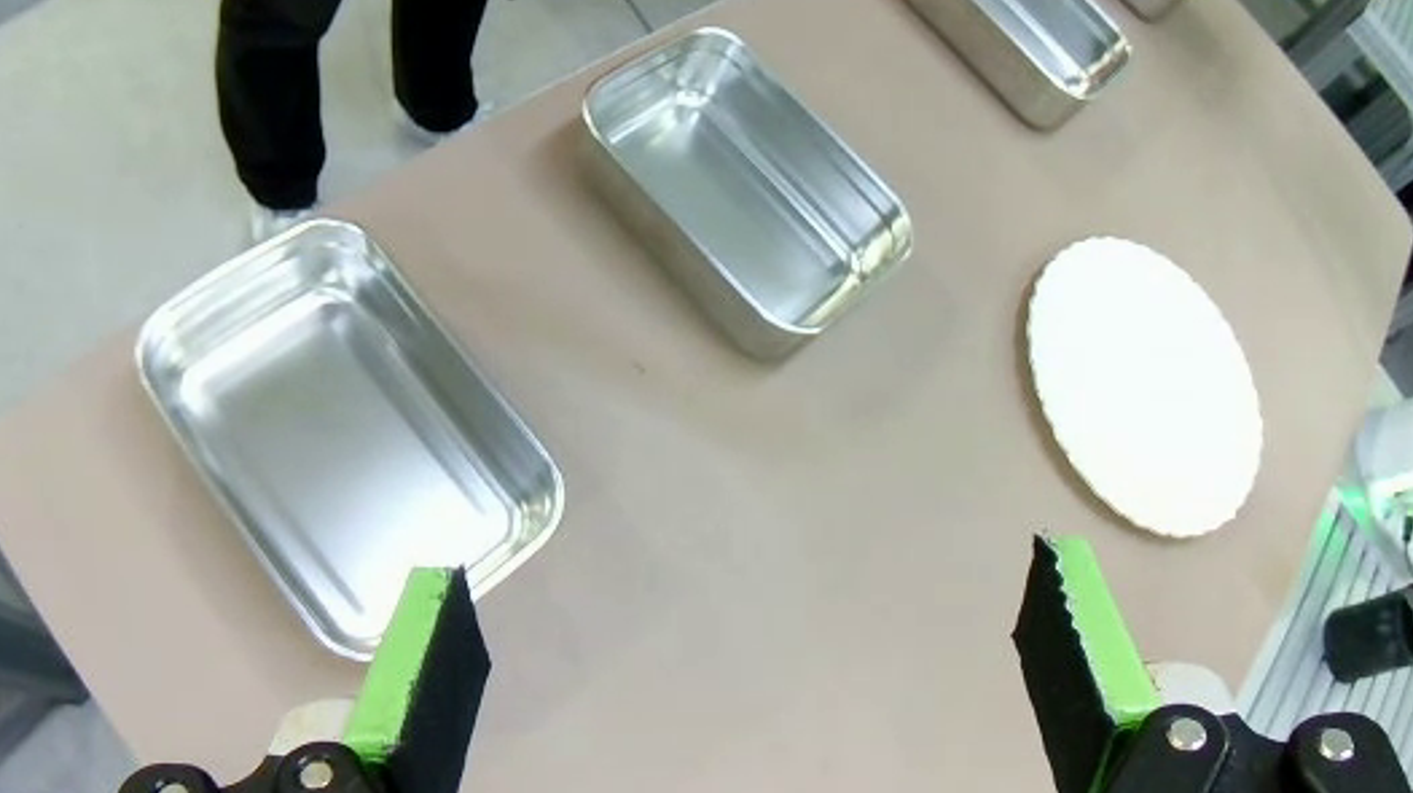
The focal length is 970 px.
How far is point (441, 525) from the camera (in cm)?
45.1
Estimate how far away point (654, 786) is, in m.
0.43
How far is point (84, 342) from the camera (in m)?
1.24
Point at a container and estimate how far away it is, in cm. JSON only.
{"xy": [764, 216], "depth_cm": 59.2}
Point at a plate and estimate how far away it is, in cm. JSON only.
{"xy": [1145, 385], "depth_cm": 63.3}
